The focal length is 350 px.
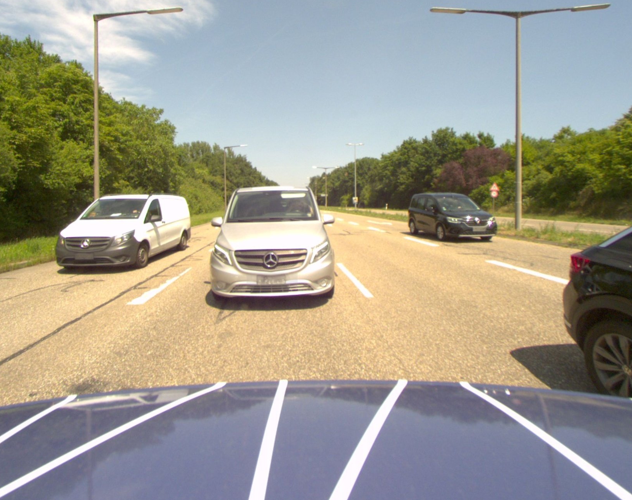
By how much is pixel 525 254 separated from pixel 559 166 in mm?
27887

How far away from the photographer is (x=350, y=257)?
10455 millimetres

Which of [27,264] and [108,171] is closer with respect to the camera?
[27,264]

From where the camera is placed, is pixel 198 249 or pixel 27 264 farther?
pixel 198 249

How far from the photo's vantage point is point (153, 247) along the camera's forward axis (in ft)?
29.1

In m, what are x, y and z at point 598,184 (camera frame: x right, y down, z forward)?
(21.84, -5.34, 29.40)

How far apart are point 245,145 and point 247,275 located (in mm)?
41253

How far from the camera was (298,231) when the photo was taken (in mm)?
5610

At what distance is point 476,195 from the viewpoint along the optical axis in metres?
43.9

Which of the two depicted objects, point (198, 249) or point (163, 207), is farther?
point (198, 249)

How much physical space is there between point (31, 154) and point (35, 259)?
7.20 meters

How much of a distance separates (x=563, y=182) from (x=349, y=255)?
3246cm

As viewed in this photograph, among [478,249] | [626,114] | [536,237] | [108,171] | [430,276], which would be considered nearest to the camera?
[430,276]

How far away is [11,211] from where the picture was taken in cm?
1409

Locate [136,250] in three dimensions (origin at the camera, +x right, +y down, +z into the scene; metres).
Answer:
(-4.20, 0.00, 7.85)

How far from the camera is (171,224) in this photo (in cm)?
1005

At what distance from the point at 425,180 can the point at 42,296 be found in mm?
64216

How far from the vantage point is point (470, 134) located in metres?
47.8

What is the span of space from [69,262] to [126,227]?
1373mm

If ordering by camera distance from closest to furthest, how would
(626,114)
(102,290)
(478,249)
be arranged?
(102,290), (478,249), (626,114)

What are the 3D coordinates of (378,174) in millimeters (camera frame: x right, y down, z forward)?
(13561, -17075, 78831)

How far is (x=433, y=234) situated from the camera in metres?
13.9

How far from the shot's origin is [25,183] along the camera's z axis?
42.8ft
